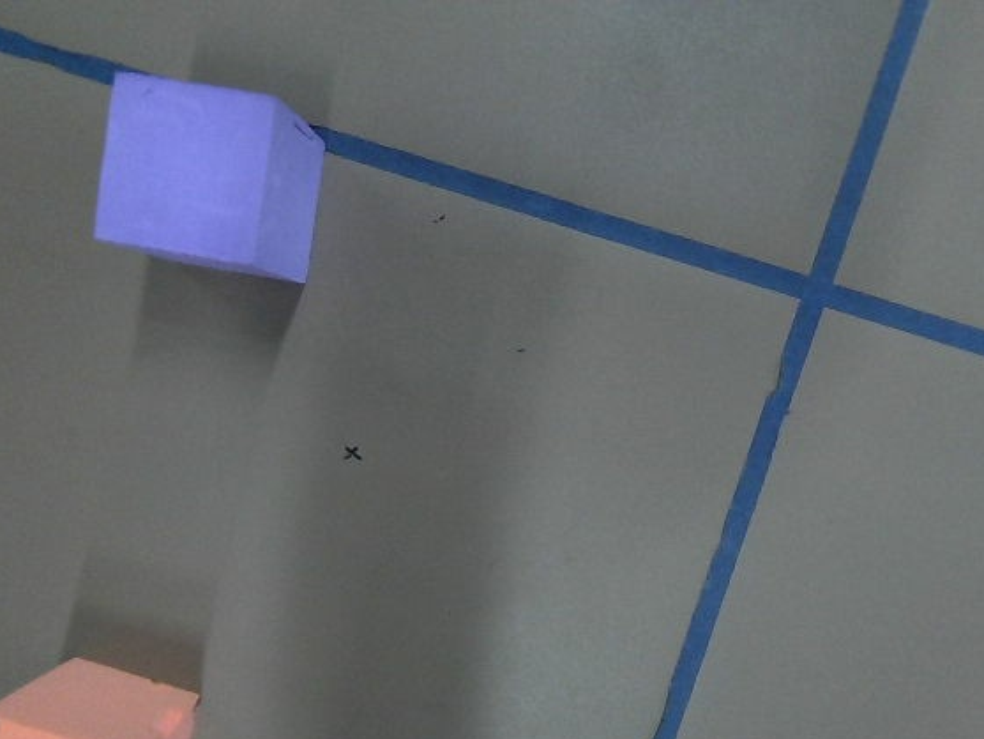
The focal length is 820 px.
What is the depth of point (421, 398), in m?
0.352
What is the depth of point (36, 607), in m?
0.363
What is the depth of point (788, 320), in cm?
34.4
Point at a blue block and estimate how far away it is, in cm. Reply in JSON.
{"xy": [209, 168], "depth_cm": 29.1}
